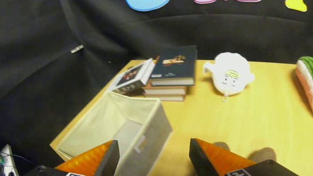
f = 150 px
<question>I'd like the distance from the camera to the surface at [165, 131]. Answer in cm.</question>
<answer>40.7 cm</answer>
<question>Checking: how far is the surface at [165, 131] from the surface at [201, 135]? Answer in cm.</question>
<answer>11.0 cm</answer>
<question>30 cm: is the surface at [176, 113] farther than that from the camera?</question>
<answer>Yes</answer>
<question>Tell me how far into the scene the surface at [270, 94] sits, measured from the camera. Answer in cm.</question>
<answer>43.0 cm</answer>
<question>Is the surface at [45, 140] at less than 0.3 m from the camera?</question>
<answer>No</answer>
